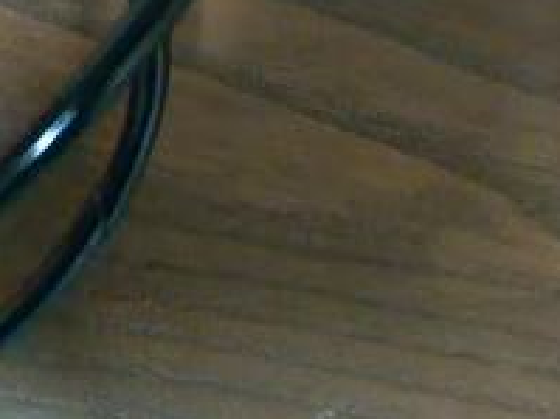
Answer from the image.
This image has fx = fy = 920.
I'd like the distance from the camera to the spot at pixel (x=212, y=80).
A) 11.0 in
B) 5.3 in
B)
Report the depth value at the spot at pixel (x=97, y=352).
A) 5.2 in
B) 2.6 in
A)
How far from the camera would you say the spot at pixel (x=161, y=26) is?
A) 5.1 in
B) 10.4 in
A)
What distance separates the spot at pixel (x=333, y=248) from the camera?
A) 5.5 in
B) 11.9 in
A)
What's the camera depth reading for the spot at pixel (x=476, y=18)?
A) 2.0 in
B) 5.7 in
C) 3.4 in
B)
So how far away from us is the spot at pixel (x=544, y=234) in this picture?
A) 5.9 in
B) 12.6 in
C) 2.7 in
A)
Work out how far the spot at pixel (x=150, y=94) is from the camera's viewpoint.
A) 10.0 in
B) 1.4 in
C) 2.6 in
D) 5.1 in
D)
